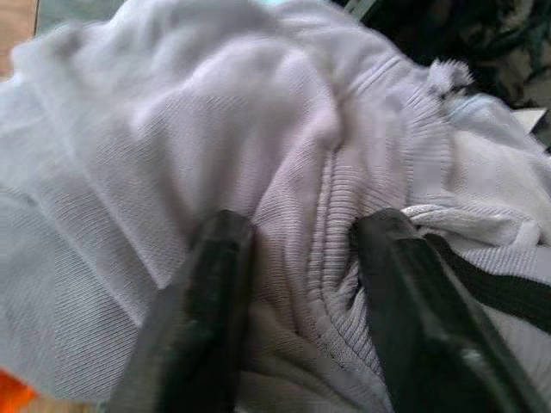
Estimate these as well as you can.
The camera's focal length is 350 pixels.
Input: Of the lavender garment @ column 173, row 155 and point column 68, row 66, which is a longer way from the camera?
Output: Point column 68, row 66
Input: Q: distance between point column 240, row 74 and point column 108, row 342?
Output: 83 mm
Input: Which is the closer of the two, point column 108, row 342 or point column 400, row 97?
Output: Point column 108, row 342
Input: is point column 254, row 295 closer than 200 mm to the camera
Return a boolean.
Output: True
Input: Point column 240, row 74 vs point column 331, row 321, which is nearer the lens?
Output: Point column 331, row 321
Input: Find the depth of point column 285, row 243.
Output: 92 mm
